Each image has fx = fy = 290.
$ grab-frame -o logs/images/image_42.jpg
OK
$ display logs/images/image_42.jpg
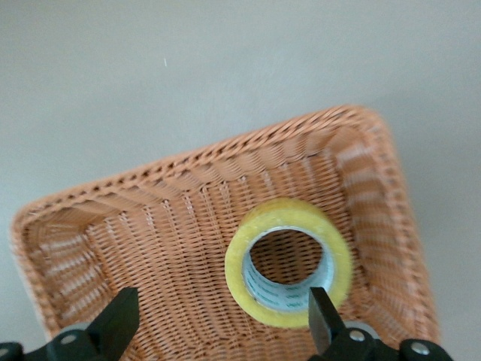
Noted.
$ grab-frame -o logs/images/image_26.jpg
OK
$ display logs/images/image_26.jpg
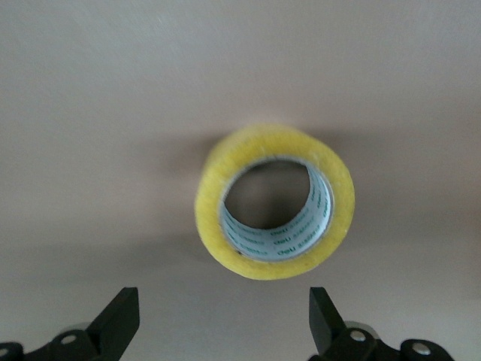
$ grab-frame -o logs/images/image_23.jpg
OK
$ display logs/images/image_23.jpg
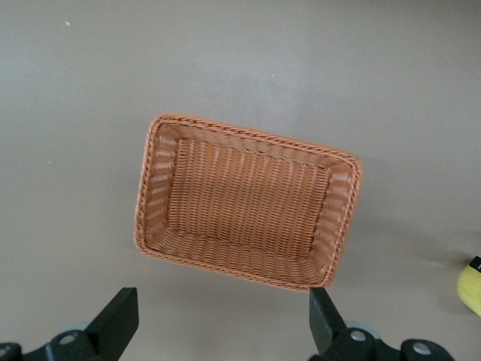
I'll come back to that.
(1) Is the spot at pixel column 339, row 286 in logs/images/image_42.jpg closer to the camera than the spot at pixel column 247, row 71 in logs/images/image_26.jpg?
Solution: Nope.
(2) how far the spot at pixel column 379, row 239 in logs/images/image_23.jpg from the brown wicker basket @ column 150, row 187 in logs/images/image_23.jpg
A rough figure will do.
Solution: 16 inches.
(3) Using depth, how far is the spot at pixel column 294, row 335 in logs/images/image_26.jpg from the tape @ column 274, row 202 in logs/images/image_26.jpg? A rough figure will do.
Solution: 6 inches.
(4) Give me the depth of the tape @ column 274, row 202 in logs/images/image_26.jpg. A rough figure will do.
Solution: 10 inches.
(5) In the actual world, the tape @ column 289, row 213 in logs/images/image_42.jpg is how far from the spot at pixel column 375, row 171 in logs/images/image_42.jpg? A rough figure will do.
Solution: 3 inches.
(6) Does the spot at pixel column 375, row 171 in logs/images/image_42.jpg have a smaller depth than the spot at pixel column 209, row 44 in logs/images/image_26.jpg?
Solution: Nope.
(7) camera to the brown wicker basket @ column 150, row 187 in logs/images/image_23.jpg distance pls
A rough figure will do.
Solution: 19 inches.
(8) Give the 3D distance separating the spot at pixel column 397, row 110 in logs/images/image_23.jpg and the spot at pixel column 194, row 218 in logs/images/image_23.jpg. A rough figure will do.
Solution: 16 inches.
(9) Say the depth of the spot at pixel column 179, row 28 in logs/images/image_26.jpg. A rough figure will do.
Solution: 8 inches.
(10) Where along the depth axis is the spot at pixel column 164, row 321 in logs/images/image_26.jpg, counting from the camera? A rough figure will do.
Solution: 11 inches.
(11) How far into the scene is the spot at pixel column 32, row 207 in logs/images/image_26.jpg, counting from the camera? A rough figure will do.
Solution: 9 inches.
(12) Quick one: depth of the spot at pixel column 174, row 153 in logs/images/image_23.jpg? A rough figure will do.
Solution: 20 inches.
